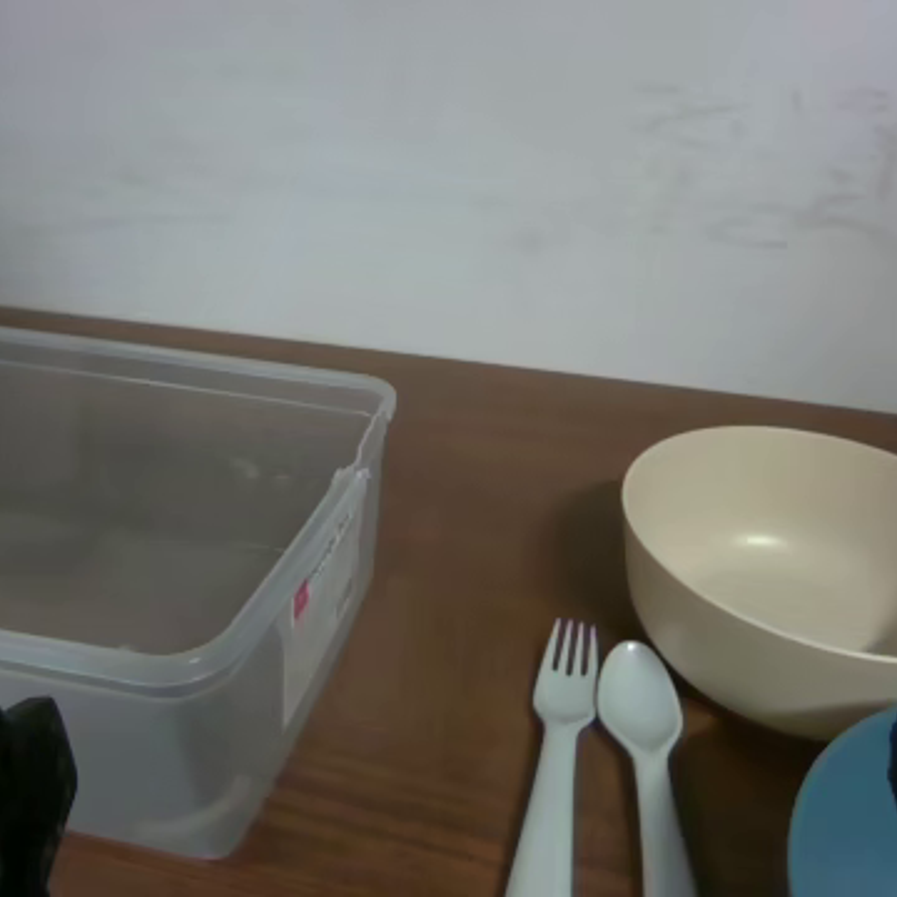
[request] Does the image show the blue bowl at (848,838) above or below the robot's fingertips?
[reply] In the image, the blue bowl at (848,838) is below the robot's fingertips.
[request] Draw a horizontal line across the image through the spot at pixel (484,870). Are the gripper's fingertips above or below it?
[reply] In the image, the gripper's fingertips are above the spot at pixel (484,870).
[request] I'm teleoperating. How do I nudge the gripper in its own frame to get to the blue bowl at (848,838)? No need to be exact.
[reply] The three-part move needed to put the fingertips on the blue bowl at (848,838) is 11 centimeters right, 12 centimeters down and 9 centimeters forward.
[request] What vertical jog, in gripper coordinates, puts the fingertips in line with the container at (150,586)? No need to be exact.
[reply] The gripper's vertical error to the container at (150,586), expressed in its own frame, is 15 centimeters down.
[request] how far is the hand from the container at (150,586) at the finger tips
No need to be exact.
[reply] The container at (150,586) is located 32 centimeters from the end effector's fingertips.
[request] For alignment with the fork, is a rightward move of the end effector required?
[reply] yes
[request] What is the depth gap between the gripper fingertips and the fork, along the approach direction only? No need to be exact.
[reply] Counting only the direction the gripper points, the fork is ahead of the jaw tips by 19 centimeters.
